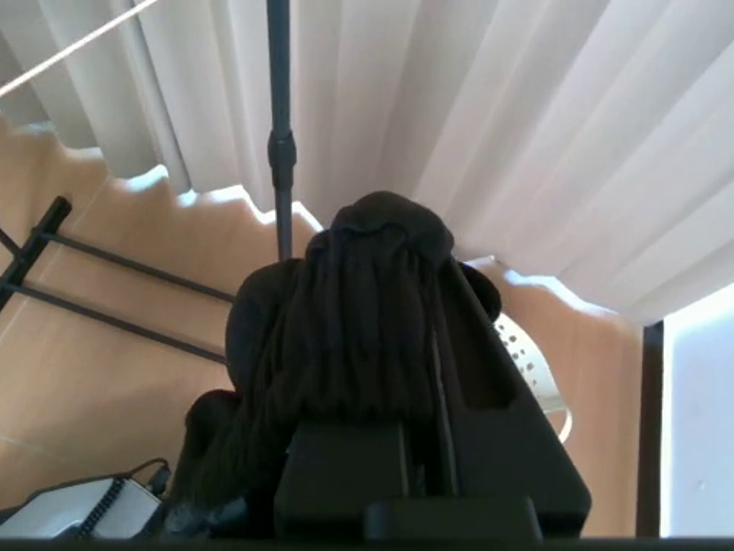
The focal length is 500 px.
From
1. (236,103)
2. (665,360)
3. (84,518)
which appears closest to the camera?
(84,518)

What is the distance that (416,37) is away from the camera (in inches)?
37.11

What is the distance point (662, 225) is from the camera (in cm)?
113.3

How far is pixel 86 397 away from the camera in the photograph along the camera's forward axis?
3.996 ft

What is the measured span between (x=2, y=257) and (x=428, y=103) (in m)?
1.206

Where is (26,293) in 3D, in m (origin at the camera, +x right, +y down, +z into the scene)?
(-0.892, 0.046, 1.283)

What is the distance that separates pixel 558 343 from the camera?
57.97 inches

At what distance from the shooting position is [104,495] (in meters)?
0.916

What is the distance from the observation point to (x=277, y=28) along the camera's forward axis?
1.471ft

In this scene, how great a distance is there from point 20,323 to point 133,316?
280mm

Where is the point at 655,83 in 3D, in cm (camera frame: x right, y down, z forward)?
(48.9, -32.5, 84.0)

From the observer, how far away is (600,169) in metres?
1.043

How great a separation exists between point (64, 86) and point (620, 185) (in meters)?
1.379

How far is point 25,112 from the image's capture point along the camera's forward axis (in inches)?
56.93

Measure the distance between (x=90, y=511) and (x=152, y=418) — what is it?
0.325 metres

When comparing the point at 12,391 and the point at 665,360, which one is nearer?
the point at 12,391

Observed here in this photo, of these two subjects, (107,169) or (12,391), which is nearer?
(12,391)

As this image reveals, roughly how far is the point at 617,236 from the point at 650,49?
52.7cm

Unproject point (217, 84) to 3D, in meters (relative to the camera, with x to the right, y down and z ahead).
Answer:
(-0.345, -0.441, 1.144)

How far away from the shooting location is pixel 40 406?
1194mm

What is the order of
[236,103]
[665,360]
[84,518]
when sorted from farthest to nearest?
[665,360]
[236,103]
[84,518]

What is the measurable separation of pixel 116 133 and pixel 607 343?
1.531 meters

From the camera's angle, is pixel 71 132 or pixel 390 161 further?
pixel 71 132
